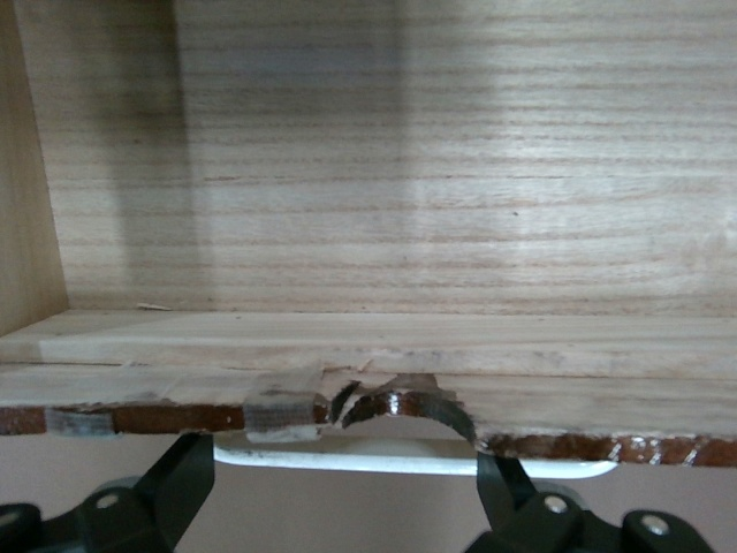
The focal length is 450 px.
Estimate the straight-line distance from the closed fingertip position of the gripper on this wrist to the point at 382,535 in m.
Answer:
0.231

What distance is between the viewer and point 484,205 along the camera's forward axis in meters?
0.175

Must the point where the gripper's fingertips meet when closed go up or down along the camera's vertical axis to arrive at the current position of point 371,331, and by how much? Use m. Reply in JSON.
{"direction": "up", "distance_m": 0.044}

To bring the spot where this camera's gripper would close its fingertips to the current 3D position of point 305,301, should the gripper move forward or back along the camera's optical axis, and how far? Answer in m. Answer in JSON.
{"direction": "forward", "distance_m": 0.022}

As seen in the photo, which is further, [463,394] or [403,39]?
[403,39]

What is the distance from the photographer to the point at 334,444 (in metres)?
0.176

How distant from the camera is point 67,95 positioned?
17.6 centimetres

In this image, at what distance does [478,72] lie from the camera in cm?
16.5

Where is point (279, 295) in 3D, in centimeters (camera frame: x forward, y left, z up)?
(18.6, 3.9, -0.6)

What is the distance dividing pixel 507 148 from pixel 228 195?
0.111m

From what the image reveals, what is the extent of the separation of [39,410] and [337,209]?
0.377ft

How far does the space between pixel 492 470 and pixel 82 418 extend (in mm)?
110

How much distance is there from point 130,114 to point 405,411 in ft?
0.514

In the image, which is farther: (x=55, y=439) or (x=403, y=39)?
(x=55, y=439)

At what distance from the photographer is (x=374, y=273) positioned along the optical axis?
0.599 ft

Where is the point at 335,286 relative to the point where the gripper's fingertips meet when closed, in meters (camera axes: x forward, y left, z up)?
(0.020, 0.005, 0.060)

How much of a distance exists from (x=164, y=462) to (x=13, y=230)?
4.47 inches

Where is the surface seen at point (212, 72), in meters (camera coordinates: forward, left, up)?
(0.170, 0.061, 0.080)

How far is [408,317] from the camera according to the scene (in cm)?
17.9

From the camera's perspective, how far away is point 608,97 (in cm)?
16.5

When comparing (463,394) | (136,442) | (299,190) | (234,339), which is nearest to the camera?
(463,394)

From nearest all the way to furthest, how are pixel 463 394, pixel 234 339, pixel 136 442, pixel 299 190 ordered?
pixel 463 394, pixel 234 339, pixel 299 190, pixel 136 442

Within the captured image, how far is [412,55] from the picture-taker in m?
0.165

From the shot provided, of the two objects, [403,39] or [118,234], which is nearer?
[403,39]

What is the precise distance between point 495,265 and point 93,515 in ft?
0.492

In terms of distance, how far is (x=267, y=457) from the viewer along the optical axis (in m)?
0.174

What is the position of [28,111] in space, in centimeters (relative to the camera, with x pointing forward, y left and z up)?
(17.6, 13.7, 6.8)
